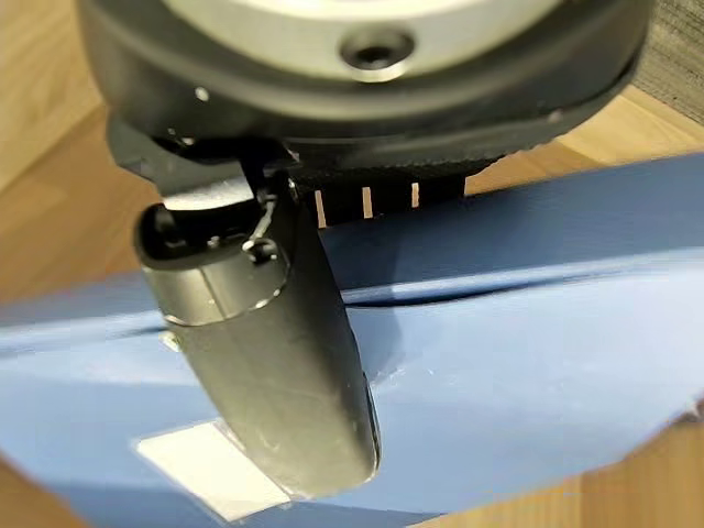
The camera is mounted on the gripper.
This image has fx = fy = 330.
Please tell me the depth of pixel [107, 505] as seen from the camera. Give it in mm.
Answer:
164 mm
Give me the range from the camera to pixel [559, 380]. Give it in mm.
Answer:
119 mm
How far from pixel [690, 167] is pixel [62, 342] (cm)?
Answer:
19.0 cm
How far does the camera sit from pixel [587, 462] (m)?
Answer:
0.172 m
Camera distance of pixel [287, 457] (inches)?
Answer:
3.0 in
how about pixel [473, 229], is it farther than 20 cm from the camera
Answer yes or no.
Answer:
no
